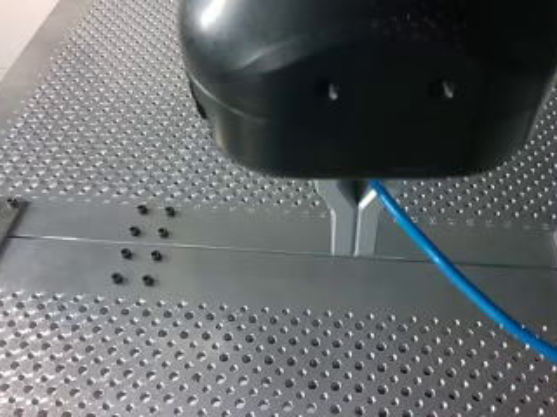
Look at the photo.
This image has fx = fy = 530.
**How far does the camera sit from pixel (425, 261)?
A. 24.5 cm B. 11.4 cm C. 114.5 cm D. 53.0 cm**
D

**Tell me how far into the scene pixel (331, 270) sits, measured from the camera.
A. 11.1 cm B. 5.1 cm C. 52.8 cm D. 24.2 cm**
C

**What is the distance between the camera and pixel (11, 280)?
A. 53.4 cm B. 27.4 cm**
A

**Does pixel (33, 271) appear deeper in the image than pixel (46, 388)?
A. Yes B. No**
A

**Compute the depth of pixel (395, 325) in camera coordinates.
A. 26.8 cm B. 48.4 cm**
B

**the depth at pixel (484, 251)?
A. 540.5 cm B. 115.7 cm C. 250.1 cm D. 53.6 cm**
D

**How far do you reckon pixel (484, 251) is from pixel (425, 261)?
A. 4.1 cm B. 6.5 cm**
B

